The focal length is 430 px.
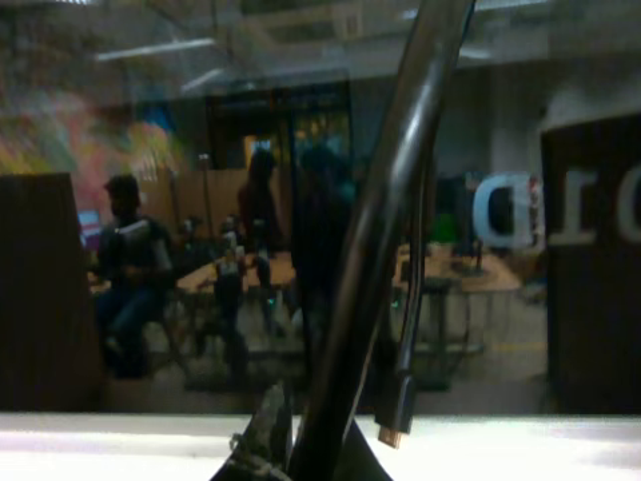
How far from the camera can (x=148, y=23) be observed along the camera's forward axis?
21.44 inches

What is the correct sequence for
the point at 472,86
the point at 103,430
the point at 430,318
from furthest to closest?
the point at 103,430, the point at 430,318, the point at 472,86

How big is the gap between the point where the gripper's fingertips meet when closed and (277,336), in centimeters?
51.4

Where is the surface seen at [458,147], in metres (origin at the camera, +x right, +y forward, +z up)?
(0.166, 0.526, 0.112)

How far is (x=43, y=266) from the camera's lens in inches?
24.15

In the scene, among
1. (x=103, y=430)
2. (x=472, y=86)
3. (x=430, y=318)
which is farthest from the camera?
(x=103, y=430)

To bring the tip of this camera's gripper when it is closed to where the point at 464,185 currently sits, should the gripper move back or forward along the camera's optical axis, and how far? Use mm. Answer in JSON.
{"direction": "forward", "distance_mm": 437}

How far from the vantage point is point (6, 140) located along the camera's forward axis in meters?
0.59

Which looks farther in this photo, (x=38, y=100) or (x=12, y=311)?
(x=12, y=311)

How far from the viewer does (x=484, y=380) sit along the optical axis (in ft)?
1.86

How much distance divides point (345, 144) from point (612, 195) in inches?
12.63

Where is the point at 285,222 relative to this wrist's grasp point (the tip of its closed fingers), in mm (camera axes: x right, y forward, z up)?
(-44, 476, 58)

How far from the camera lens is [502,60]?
0.51 metres

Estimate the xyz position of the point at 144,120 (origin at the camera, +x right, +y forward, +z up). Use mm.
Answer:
(-233, 567, 159)

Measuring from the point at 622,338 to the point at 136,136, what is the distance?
26.44 inches

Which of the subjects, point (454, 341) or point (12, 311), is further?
point (12, 311)

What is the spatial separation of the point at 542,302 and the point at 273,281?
34.3cm

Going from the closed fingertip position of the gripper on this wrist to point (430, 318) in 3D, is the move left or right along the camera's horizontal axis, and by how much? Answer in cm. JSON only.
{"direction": "right", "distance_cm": 14.5}

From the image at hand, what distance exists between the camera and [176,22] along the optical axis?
54.1 centimetres

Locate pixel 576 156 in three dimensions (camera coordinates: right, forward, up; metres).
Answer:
(0.299, 0.513, 0.098)

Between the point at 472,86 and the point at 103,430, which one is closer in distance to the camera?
the point at 472,86

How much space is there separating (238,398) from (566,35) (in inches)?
24.35

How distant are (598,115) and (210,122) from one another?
0.47 meters

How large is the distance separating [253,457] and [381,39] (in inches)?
21.50

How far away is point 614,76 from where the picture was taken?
0.49 meters

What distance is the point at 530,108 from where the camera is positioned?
0.51 metres

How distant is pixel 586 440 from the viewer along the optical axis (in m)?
0.53
